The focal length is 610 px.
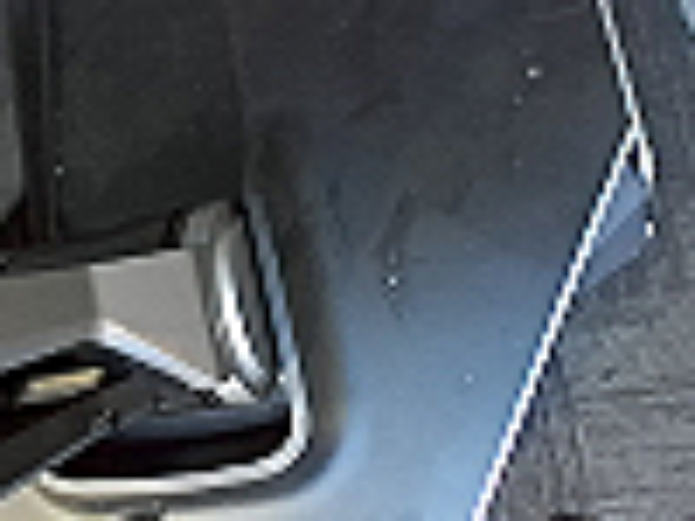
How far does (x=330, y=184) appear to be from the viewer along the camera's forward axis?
1.363ft

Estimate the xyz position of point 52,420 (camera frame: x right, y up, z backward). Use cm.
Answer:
(-11.7, -6.4, -22.9)

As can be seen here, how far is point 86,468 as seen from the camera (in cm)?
42.7

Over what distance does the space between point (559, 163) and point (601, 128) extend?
31 mm

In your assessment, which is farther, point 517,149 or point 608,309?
point 608,309

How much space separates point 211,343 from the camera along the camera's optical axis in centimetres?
32.7

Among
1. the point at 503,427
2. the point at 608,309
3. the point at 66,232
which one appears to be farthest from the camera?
the point at 608,309

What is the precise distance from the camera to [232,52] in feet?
1.53

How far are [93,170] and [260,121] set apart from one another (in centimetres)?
15.6

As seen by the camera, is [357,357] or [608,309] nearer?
[357,357]

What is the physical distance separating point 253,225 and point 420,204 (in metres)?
0.11

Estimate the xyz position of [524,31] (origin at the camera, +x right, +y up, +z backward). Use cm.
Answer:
(11.1, 14.5, -40.0)

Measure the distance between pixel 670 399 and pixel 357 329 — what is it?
0.42 meters

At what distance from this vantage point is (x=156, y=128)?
470 mm

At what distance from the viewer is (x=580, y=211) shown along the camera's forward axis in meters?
0.39

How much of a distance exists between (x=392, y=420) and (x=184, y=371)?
155mm

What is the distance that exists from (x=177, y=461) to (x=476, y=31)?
0.36m

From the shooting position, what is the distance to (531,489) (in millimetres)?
695

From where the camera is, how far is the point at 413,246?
405mm

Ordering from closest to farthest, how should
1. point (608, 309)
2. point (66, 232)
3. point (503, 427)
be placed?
point (503, 427) < point (66, 232) < point (608, 309)

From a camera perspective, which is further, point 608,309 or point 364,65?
point 608,309

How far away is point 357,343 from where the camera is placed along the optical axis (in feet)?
1.34

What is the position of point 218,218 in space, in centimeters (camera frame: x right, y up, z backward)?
(-7.8, 2.5, -36.0)
